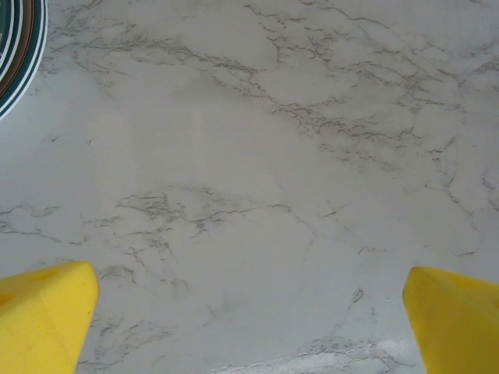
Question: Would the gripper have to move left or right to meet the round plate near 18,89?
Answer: left

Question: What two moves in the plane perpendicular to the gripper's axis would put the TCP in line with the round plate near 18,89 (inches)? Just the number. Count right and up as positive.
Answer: [-5.9, 1.2]

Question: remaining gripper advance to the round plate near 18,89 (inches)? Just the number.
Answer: 5.0

